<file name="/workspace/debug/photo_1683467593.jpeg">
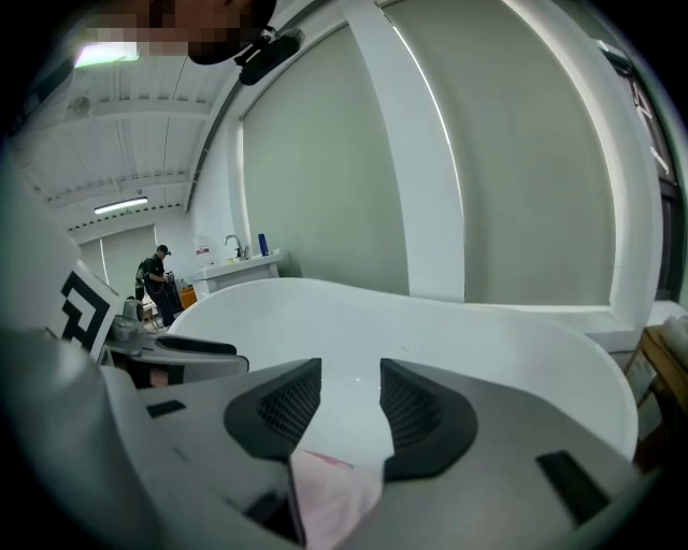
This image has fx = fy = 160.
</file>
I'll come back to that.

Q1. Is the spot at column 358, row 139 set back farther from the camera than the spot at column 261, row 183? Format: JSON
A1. {"value": false}

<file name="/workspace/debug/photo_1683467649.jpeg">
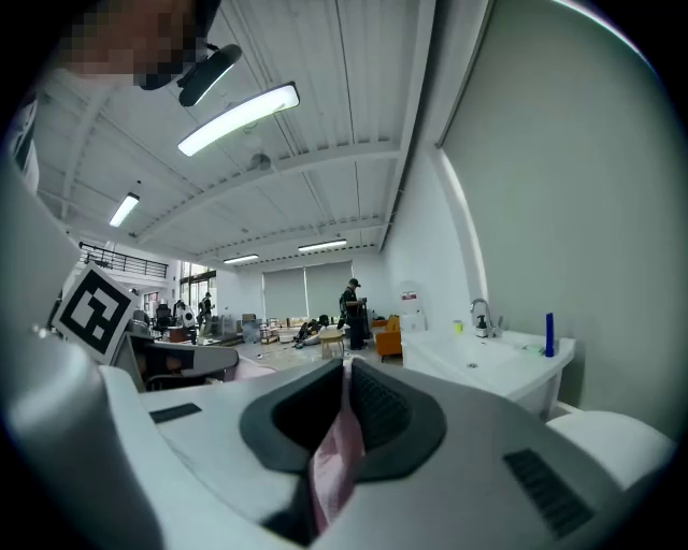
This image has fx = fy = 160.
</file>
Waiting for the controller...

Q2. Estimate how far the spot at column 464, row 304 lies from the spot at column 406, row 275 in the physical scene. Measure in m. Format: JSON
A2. {"value_m": 1.76}

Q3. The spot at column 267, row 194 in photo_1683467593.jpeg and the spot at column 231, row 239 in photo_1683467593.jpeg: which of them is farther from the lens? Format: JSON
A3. {"value": "spot at column 231, row 239 in photo_1683467593.jpeg"}

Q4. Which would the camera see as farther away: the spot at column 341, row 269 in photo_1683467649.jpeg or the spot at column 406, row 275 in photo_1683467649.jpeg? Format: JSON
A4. {"value": "spot at column 341, row 269 in photo_1683467649.jpeg"}

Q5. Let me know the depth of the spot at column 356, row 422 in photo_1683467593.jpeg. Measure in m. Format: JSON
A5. {"value_m": 0.52}

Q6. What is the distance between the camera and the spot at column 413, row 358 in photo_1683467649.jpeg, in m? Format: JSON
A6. {"value_m": 1.09}

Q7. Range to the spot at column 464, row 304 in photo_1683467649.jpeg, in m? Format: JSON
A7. {"value_m": 1.14}

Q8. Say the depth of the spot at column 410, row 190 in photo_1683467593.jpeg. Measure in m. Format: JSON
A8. {"value_m": 0.53}

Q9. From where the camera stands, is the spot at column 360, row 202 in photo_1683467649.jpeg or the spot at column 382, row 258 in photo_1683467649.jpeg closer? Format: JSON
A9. {"value": "spot at column 360, row 202 in photo_1683467649.jpeg"}

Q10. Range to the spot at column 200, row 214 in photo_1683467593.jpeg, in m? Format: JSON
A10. {"value_m": 2.36}

